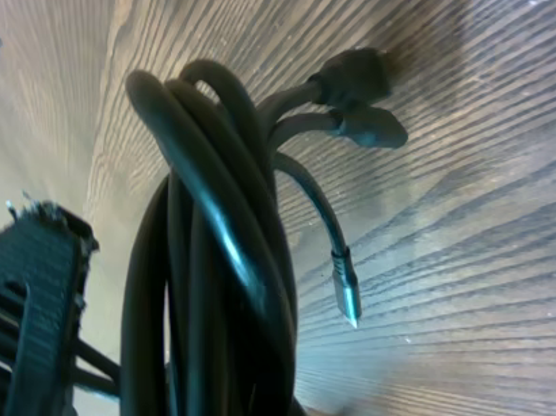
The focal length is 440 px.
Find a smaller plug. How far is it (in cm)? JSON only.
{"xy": [372, 126], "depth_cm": 15.2}
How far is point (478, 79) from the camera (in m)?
0.126
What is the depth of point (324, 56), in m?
0.162
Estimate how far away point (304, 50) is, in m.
0.167
